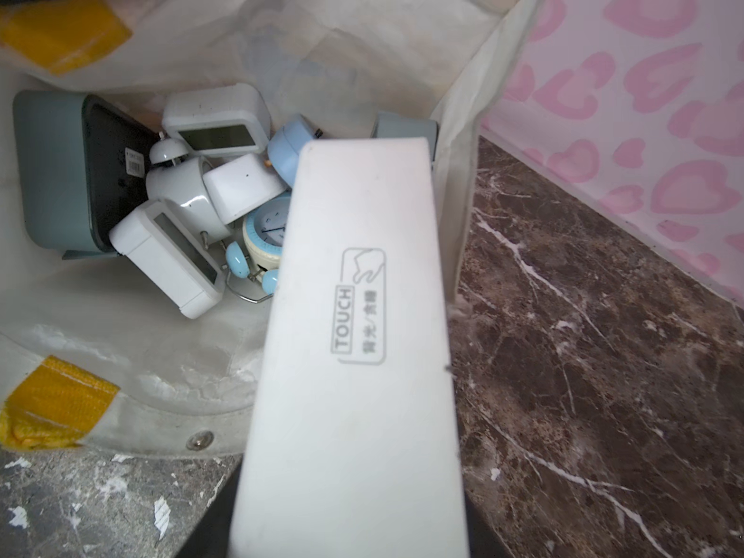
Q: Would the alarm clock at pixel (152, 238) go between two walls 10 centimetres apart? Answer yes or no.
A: Yes
